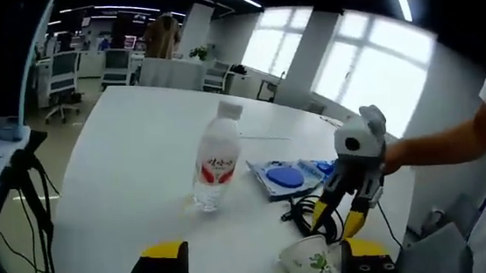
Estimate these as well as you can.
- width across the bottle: 54 millimetres
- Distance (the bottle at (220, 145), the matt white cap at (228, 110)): 46 millimetres
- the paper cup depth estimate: 202 millimetres
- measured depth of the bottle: 230 millimetres
